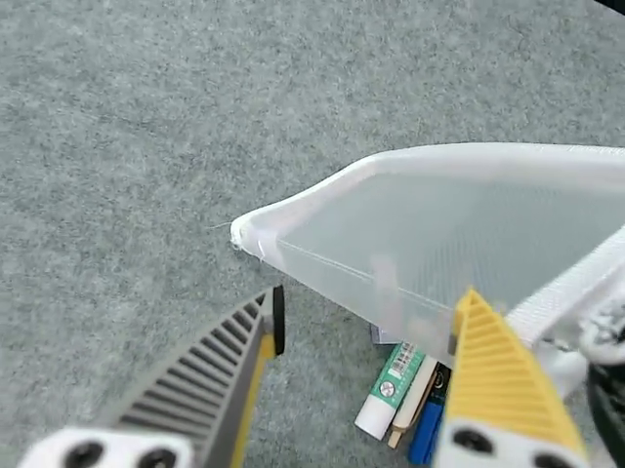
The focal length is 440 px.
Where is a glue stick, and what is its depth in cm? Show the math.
Position in the image: (383, 402)
Endpoints: (375, 382), (403, 396)
Apparent size = sqrt((403 - 375)^2 + (396 - 382)^2) = 31 px
Real size: about 1.9 cm
Depth = focal length * real size / apparent size = 440 * 1.9 / 31 = 27.0 cm
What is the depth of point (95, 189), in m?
0.28
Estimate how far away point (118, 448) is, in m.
0.07
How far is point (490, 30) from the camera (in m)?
0.38
